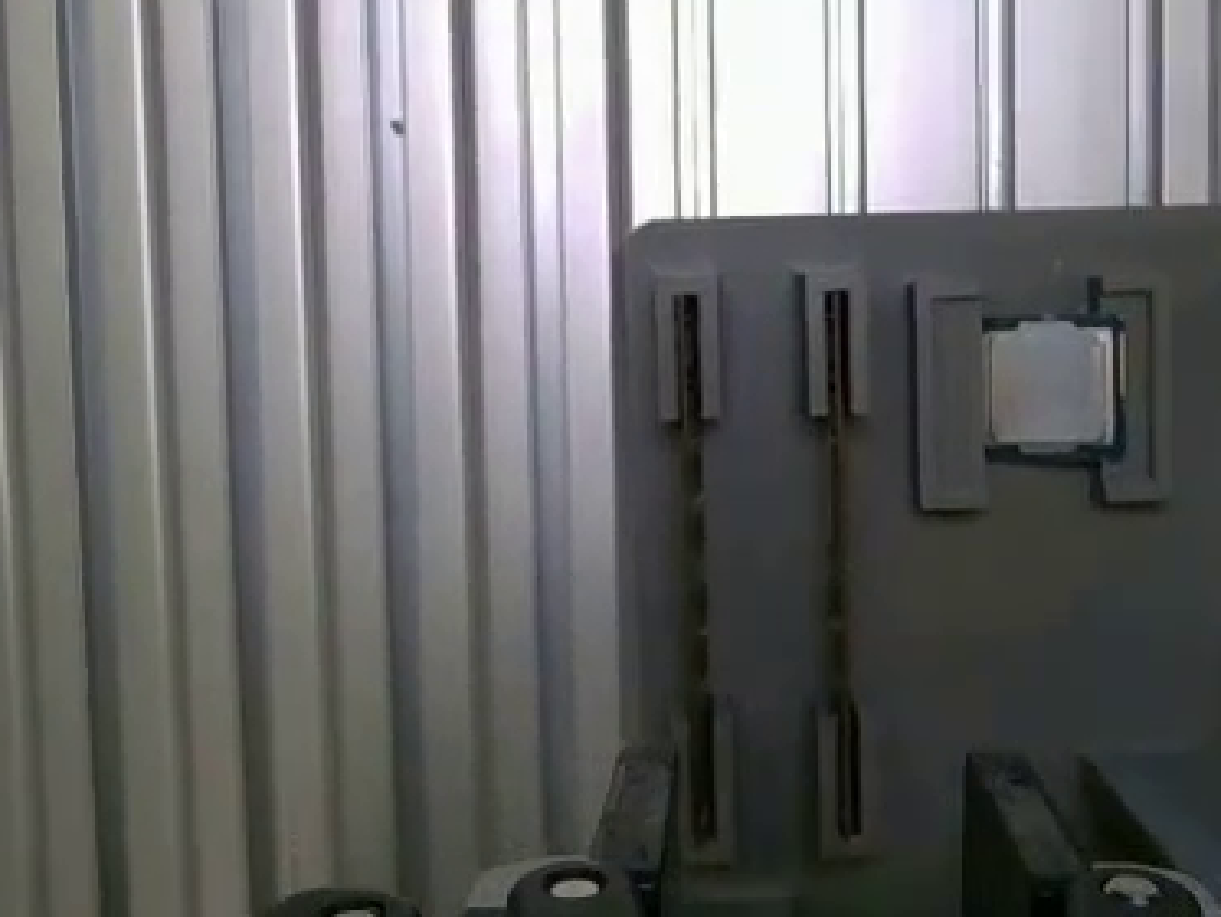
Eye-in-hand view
### Image-space vertical direction needed to move the grey holder seen at (996,636) onto the square processor chip: up or down?
a) down
b) up
b) up

### Estimate the width of the square processor chip: is it above 1.4 cm?
a) Yes
b) No
a) Yes

### To sit in the horizontal centre of the image, should the grey holder seen at (996,636) move right or left?
a) left
b) right
a) left

